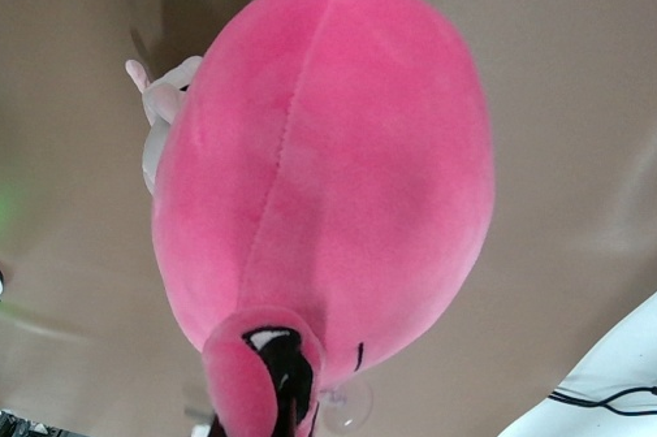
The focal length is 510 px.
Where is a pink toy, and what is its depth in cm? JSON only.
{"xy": [324, 181], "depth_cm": 16.2}
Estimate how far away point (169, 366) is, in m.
1.029
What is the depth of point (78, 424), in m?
1.417
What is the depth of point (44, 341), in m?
1.077
